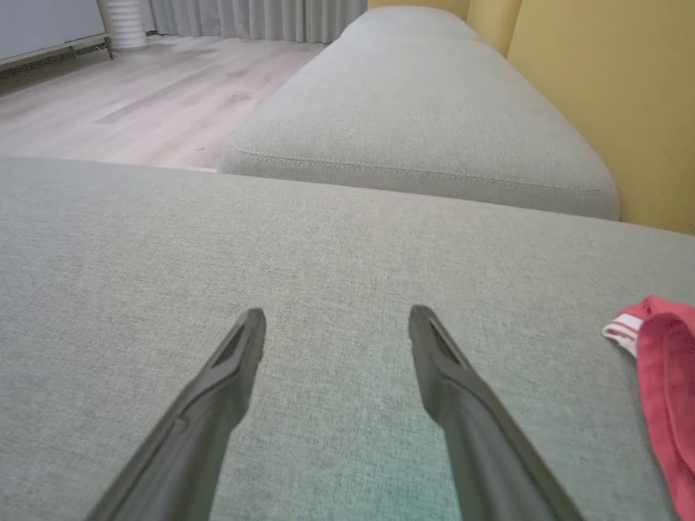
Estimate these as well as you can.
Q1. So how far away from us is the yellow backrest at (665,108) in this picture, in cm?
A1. It's 45.7 cm away.

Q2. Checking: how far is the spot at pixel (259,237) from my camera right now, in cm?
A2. 23.6 cm.

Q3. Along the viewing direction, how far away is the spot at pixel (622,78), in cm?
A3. Around 55.9 cm.

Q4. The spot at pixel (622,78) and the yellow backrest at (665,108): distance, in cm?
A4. I'd say 13.4 cm.

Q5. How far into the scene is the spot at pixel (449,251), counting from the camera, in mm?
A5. Looks like 242 mm.

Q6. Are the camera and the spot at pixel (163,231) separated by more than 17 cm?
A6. yes

